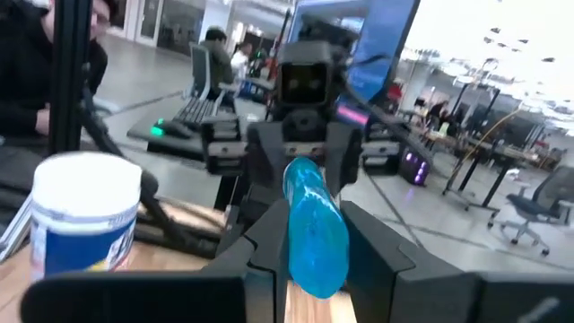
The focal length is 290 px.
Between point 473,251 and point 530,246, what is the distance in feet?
4.556

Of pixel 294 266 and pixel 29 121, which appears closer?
pixel 294 266

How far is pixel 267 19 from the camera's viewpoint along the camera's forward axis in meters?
4.698

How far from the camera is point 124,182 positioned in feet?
1.146

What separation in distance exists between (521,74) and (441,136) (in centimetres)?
144.9

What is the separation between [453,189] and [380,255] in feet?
18.358

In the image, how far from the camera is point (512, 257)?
3.340 metres

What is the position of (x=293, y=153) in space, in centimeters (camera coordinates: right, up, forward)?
(0.6, 0.8, 25.8)

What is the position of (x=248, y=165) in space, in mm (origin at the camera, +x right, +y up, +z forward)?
(-33, -2, 253)

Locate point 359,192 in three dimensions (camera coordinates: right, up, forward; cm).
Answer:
(92.8, -38.1, 374.5)

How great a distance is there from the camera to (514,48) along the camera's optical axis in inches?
174.87

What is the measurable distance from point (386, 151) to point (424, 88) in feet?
17.591

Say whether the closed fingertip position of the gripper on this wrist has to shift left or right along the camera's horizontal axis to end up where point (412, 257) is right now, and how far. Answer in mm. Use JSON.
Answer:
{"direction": "right", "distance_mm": 17}

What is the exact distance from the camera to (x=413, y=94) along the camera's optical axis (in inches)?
197.54

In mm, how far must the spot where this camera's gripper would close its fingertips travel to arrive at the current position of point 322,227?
24

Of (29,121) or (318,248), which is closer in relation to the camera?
(318,248)

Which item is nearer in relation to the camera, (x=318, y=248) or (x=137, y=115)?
(x=318, y=248)

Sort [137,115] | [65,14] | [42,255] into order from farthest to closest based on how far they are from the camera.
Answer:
[137,115], [65,14], [42,255]

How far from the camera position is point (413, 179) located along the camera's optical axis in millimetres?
4817

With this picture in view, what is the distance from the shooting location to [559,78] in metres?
4.295

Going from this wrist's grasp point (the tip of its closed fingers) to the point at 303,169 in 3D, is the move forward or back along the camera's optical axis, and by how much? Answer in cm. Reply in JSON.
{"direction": "forward", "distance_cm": 2.4}

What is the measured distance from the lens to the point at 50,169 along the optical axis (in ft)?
1.065

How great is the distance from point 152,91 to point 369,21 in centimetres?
414.3

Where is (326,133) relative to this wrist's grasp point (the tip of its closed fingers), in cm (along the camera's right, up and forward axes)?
(2.2, 4.3, 13.0)

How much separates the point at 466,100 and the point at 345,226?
5.655 m

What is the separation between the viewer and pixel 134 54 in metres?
5.221

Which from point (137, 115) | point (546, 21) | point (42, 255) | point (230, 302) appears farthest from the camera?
point (546, 21)
